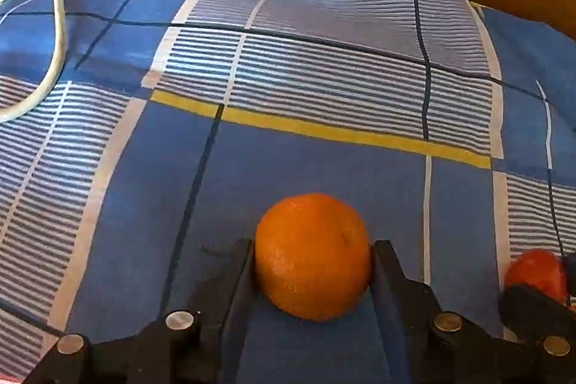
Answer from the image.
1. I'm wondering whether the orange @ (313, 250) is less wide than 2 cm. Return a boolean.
false
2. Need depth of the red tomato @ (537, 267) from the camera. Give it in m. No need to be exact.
about 0.12 m
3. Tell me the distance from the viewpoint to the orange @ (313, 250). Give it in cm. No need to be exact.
about 10 cm
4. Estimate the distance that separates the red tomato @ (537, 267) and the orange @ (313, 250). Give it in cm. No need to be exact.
about 10 cm
